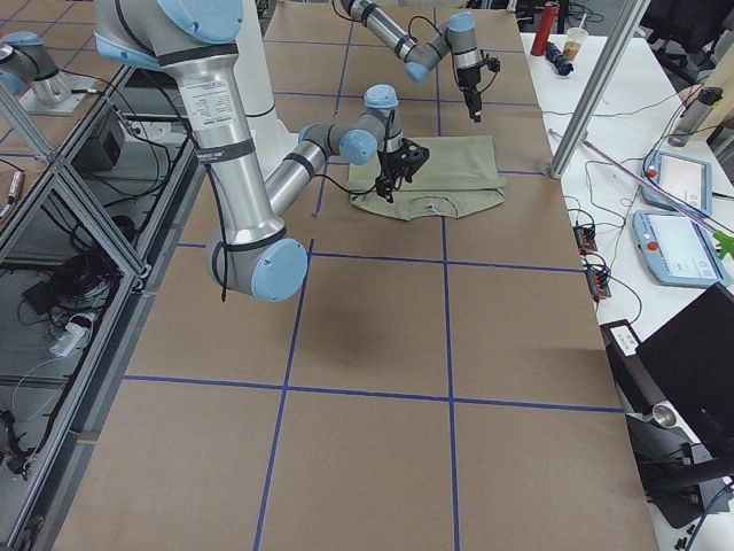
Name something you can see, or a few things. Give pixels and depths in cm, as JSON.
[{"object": "red cylindrical bottle", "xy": [547, 20], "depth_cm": 195.2}, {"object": "black laptop", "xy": [692, 356], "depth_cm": 86.1}, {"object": "iced coffee cup", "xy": [575, 38], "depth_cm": 202.3}, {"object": "clear water bottle", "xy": [695, 111], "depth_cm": 164.3}, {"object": "black box device", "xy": [104, 147], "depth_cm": 243.0}, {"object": "aluminium frame post", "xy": [629, 17], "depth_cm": 101.8}]
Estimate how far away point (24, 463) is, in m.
1.57
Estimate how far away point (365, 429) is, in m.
0.96
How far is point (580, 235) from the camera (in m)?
1.38
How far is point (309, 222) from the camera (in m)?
1.32
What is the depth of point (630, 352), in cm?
110.5
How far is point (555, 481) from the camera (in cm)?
90.4
